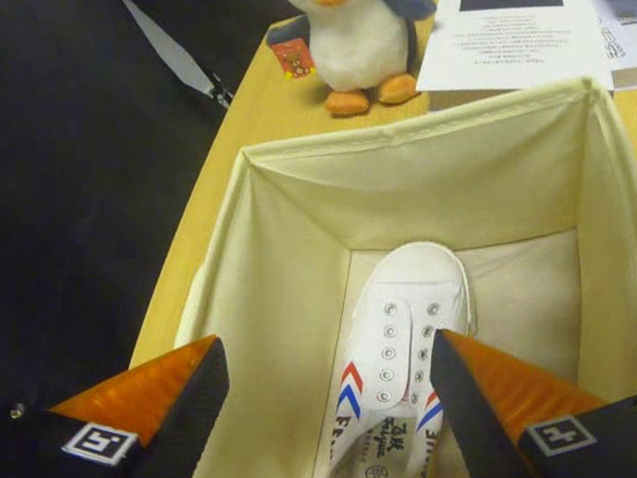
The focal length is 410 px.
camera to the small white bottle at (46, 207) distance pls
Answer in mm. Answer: small white bottle not visible
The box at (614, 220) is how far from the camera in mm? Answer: 141 mm
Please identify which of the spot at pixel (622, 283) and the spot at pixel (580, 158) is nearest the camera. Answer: the spot at pixel (622, 283)
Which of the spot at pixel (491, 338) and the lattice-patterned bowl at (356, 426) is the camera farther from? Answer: no lattice-patterned bowl visible
